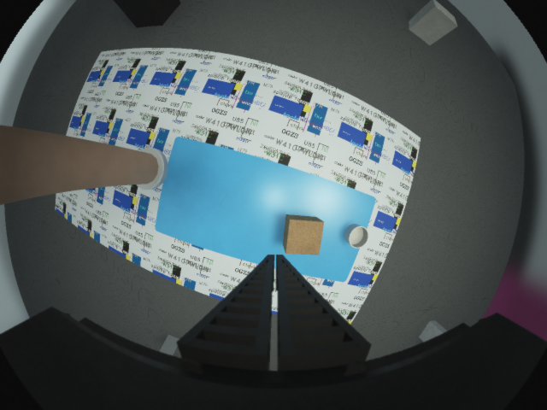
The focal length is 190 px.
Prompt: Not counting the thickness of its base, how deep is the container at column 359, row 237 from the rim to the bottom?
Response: approximately 2 centimetres

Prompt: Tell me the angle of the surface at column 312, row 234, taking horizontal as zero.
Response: approximately 0 degrees

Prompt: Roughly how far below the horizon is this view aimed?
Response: approximately 82 degrees

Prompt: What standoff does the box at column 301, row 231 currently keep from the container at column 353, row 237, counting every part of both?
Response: approximately 7 centimetres

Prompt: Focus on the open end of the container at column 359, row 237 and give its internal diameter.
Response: approximately 4 centimetres

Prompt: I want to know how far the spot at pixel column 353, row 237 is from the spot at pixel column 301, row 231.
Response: approximately 14 centimetres

